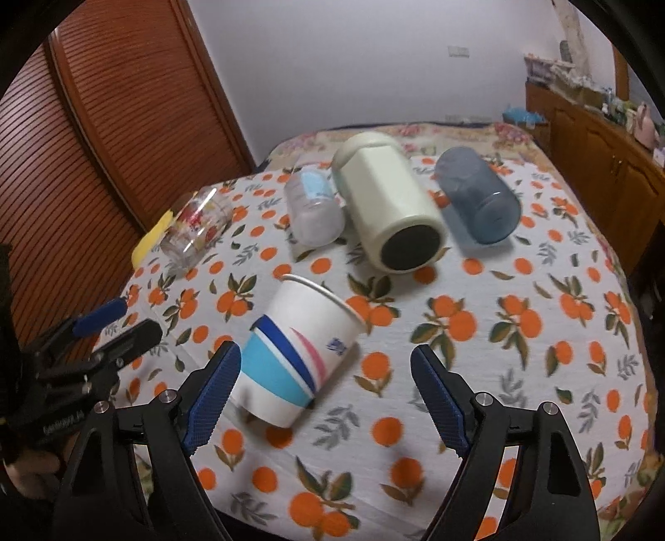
Operator: Is the paper cup more than 0.1 m in width?
Robot: No.
Operator: Does the paper cup appear to the left or to the right of the grey-blue tumbler in the frame?
Robot: Left.
Operator: Seen from the wrist camera, is moving the paper cup toward the orange-print cloth near x=532, y=316 a move to the right or to the left?
Robot: Right.
Operator: Which way, up or down in the image, would the orange-print cloth near x=532, y=316 have to slide to end up at the grey-blue tumbler?
Robot: Up.
Operator: Given the paper cup, is the grey-blue tumbler down or up from it in the picture?
Robot: Up.
